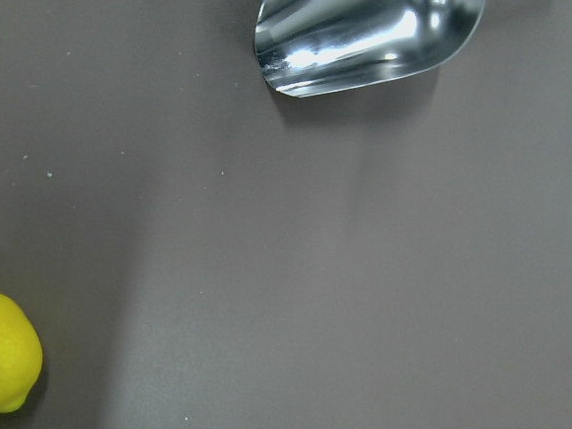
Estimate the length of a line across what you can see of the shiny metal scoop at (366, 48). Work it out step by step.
Actual span ≈ 13.3 cm
Opposite edges: (255, 48), (461, 48)
Apparent span = 461 - 255 = 206 px
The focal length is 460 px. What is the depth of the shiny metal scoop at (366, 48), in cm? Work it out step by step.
Depth = focal length · actual span / apparent span = 460 · 13.3 / 206 = 29.7 cm
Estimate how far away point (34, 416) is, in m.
0.324
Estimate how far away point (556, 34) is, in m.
0.337
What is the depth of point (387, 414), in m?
0.347
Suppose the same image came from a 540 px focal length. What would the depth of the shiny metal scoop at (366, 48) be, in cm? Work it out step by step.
Depth = focal length · actual span / apparent span = 540 · 13.3 / 206 = 34.9 cm
